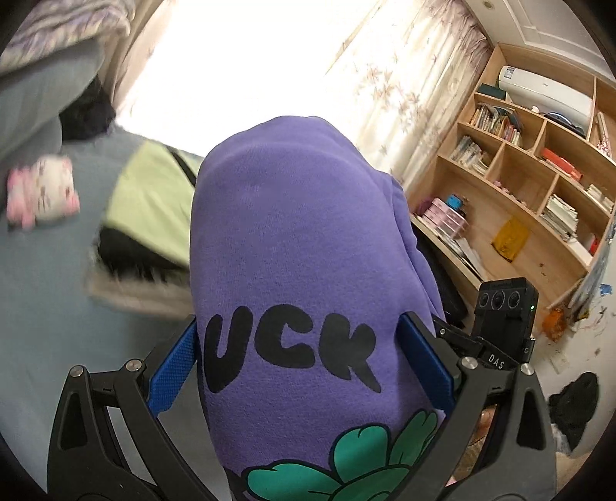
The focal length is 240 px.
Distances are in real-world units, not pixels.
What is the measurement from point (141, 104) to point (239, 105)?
2.101ft

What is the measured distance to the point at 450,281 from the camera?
4.723 ft

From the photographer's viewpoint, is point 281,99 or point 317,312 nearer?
point 317,312

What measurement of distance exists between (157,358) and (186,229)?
0.370 meters

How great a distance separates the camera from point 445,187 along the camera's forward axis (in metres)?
1.753

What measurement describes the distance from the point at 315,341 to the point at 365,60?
176.6 centimetres

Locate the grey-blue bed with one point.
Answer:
(39, 308)

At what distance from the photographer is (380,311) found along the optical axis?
0.100 m

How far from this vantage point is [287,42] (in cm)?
105.6

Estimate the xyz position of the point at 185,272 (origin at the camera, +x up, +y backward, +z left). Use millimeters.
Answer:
(-48, -367, 202)

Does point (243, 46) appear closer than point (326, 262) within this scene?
No

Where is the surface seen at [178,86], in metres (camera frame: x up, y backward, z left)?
(0.951, -1.044, 0.752)

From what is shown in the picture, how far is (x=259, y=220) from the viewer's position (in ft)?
0.362

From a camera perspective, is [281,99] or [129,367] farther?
[281,99]

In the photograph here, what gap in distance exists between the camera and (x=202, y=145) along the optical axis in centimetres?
132.6

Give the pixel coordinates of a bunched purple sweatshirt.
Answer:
(293, 231)

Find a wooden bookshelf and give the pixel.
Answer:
[539,174]

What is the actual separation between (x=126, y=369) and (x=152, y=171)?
487mm

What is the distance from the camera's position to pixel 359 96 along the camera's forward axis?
1.386 metres

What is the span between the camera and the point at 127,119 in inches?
39.45

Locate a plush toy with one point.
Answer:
[46,193]
